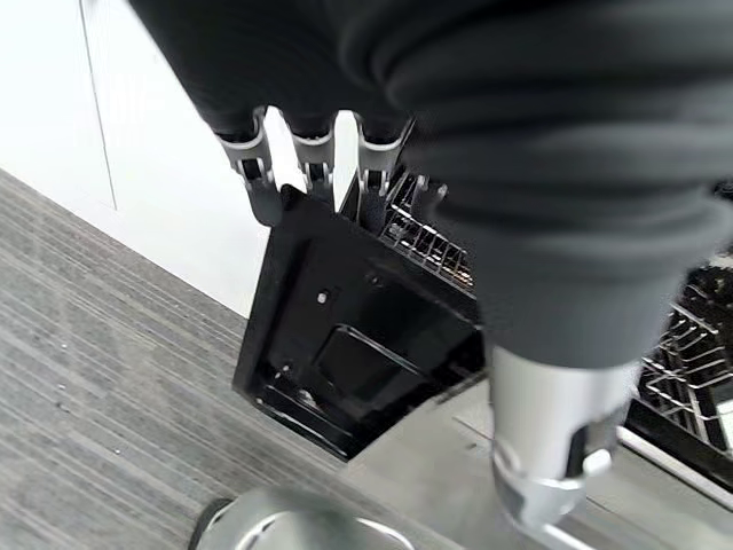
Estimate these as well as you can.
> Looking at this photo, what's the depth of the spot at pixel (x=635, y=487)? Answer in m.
I'd say 0.200 m.
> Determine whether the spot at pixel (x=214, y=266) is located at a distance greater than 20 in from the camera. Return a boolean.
True
